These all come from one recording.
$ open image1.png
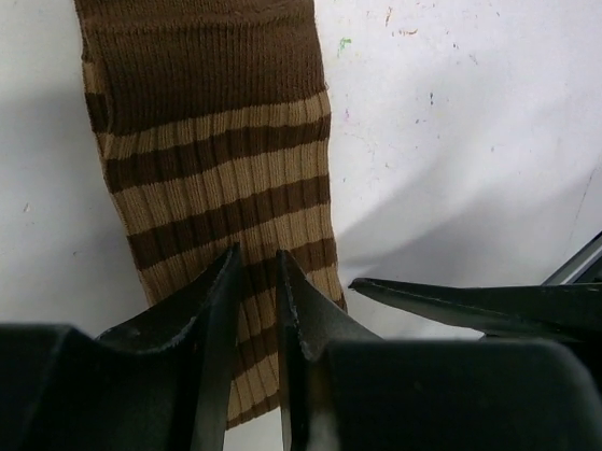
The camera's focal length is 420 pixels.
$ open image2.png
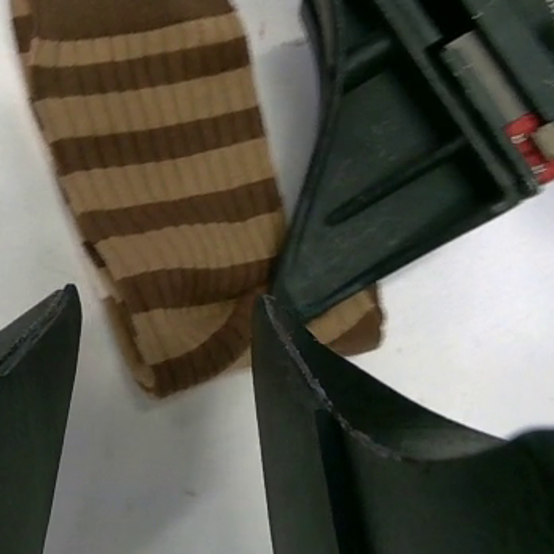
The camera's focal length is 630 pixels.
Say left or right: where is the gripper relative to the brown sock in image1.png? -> right
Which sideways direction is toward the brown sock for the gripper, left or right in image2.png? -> left
